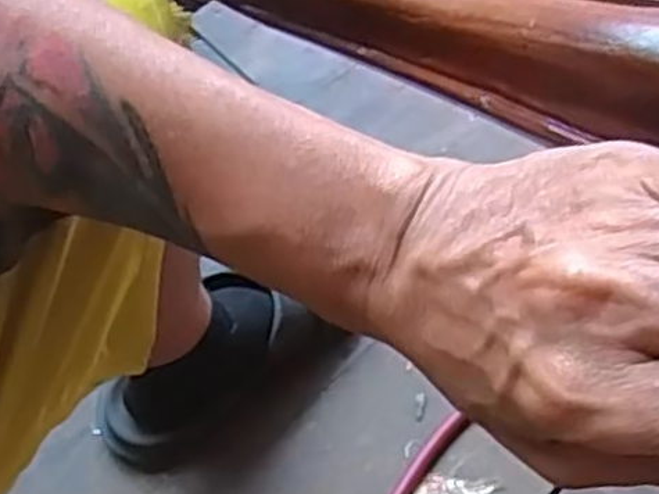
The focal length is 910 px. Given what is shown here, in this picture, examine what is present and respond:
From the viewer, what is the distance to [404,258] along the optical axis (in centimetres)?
27.6

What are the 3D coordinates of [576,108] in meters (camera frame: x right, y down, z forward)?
(0.075, -0.042, 0.293)

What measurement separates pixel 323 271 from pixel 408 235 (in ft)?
0.095

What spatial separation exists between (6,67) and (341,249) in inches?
4.59

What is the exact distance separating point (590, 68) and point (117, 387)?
558mm

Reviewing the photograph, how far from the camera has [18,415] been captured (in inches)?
14.32

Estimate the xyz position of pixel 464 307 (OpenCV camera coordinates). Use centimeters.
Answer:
(3.7, 1.7, 25.8)

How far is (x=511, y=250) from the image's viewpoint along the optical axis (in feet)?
0.813

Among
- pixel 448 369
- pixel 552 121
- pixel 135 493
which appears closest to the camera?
pixel 448 369

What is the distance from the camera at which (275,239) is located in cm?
28.3

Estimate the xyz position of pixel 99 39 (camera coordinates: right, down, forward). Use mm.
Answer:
(-72, -64, 285)

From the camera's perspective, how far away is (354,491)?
0.764 meters

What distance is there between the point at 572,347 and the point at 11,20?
18.9 centimetres

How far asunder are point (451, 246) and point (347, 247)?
1.31 inches

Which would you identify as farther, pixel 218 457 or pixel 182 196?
pixel 218 457

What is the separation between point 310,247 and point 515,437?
0.083 metres

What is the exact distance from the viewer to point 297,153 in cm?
28.4

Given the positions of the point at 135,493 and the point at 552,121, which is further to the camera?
the point at 135,493

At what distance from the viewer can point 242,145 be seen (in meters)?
0.283

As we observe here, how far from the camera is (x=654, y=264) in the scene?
0.223 meters

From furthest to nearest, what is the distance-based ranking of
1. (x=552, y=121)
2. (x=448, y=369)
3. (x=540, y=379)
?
1. (x=552, y=121)
2. (x=448, y=369)
3. (x=540, y=379)

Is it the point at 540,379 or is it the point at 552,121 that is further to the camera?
the point at 552,121

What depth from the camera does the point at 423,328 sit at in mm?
273
